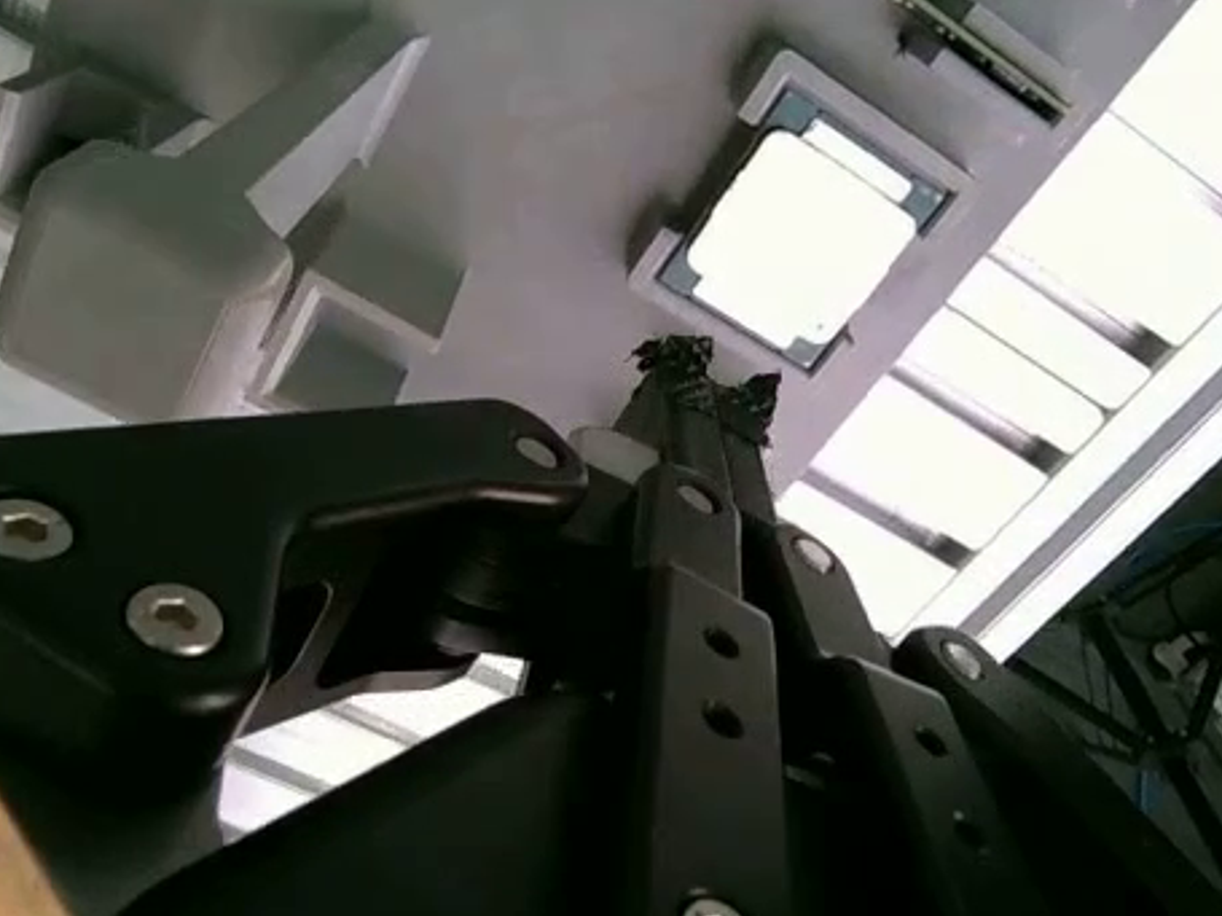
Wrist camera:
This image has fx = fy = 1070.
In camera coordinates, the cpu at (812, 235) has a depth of 24.9 cm.
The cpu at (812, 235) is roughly 4.4 cm across.
